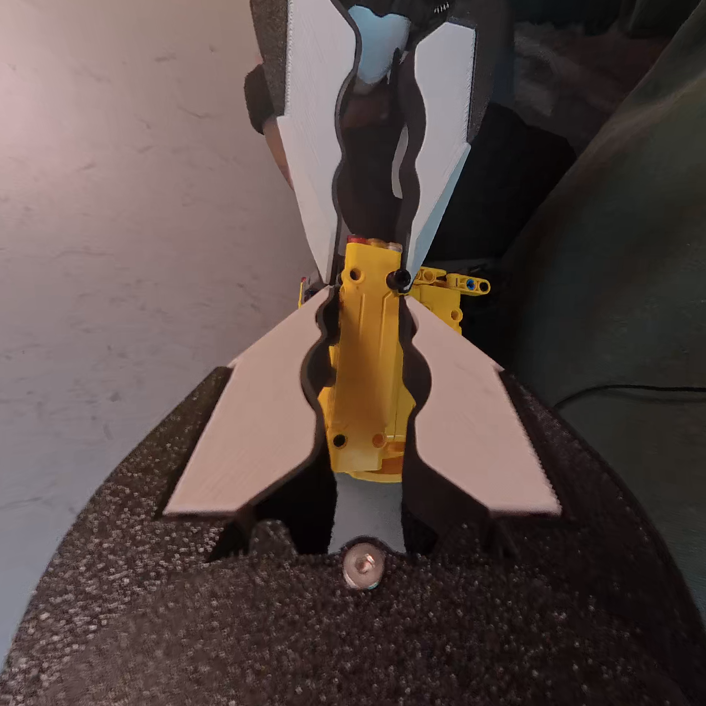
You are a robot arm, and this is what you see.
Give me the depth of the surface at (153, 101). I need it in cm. I'd say 22.0 cm.
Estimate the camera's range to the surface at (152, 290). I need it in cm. 21.2 cm or so.
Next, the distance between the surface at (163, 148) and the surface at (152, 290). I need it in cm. Close to 8.7 cm.
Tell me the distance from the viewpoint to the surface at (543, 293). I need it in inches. Somewhere near 9.4 in.
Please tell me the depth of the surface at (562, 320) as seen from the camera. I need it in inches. 8.8 in from the camera.
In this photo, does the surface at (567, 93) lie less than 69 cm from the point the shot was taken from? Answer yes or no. No
